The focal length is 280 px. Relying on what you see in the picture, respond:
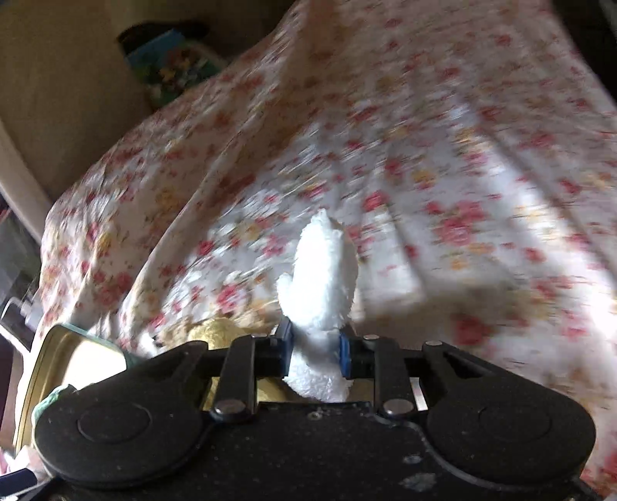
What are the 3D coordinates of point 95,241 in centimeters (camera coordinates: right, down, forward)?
(-27.0, -1.3, 27.4)

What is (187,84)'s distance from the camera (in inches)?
25.09

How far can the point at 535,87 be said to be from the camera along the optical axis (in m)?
0.34

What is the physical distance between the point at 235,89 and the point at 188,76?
1.335 feet

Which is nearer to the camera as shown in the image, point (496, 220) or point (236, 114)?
point (496, 220)

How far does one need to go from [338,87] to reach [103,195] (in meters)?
0.42

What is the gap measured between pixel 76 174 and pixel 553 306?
2.455 feet

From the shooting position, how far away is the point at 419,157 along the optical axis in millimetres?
283

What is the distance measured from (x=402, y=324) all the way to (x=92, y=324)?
0.36 meters

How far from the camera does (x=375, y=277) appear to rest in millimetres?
214

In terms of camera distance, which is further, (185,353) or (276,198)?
(276,198)

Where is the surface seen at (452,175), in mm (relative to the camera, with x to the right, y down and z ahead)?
(134, -76, 254)

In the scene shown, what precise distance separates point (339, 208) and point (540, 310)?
0.19 metres

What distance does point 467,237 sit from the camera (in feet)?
0.68

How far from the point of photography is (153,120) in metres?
0.43

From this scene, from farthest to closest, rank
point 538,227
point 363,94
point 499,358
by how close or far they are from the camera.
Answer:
point 363,94, point 538,227, point 499,358

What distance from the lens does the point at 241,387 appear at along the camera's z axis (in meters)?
0.06

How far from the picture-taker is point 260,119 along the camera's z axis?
368mm

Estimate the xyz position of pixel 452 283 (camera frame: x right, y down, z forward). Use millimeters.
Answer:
(99, 23, 191)

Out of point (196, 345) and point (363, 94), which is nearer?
point (196, 345)

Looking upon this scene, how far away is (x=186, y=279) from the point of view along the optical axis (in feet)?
0.90

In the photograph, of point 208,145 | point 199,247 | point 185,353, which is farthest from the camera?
point 208,145
